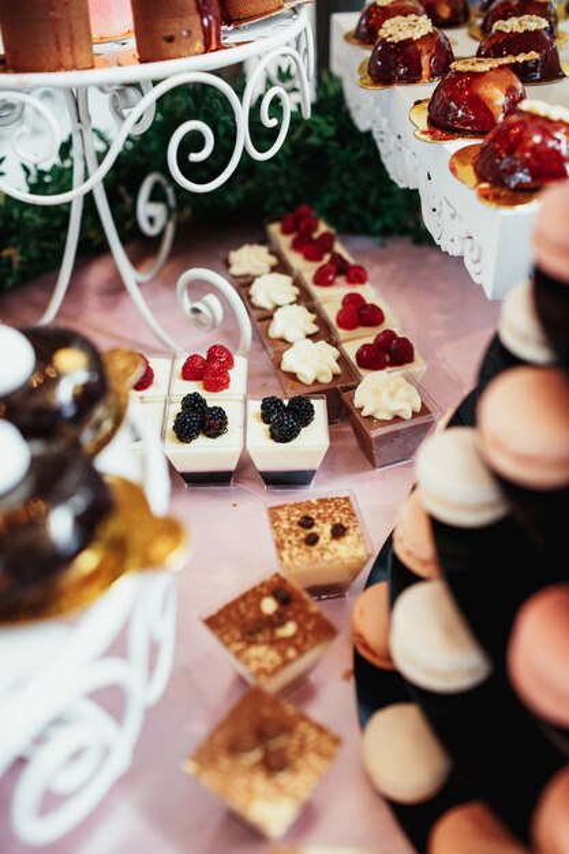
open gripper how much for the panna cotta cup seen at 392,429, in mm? The panna cotta cup seen at 392,429: about 51 mm.
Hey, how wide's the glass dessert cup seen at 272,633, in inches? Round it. Just about 2 in.
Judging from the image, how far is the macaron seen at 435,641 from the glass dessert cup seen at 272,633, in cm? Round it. Estimated: 10 cm.
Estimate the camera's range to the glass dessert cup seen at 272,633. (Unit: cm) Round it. Estimated at 60 cm.
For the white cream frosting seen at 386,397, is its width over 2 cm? Yes
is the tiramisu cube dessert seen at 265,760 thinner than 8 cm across Yes
